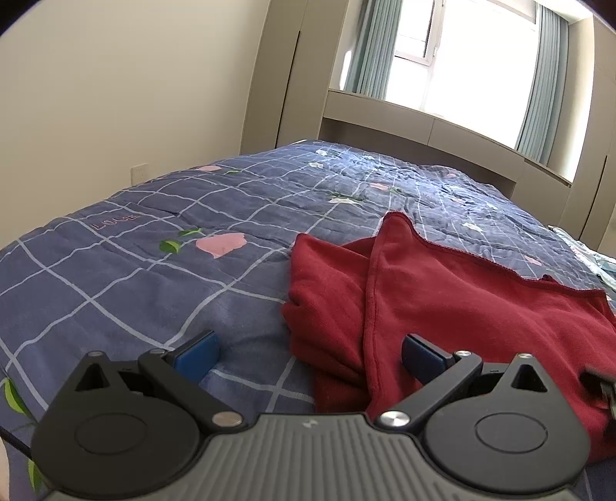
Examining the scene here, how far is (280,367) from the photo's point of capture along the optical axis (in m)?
0.137

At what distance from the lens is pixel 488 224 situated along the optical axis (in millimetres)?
552

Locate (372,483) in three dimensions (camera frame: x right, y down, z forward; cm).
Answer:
(1.1, 4.0, 4.0)

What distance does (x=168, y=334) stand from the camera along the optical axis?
0.138 m

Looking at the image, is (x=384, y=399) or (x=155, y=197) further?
(x=155, y=197)

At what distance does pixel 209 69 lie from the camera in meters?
1.194

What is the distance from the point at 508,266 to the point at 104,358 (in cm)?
46.4

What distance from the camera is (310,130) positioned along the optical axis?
169.3 cm

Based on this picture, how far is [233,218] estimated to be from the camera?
28.9cm

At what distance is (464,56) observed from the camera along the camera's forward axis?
5.220ft

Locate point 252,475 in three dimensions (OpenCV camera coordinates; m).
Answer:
(-0.011, 0.039, 0.042)

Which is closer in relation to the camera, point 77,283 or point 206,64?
point 77,283

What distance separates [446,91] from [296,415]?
246.7 cm

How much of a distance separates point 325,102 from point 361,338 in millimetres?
1799

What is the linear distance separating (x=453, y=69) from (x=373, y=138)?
3.323ft

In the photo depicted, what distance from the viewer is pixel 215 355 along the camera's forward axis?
130 millimetres
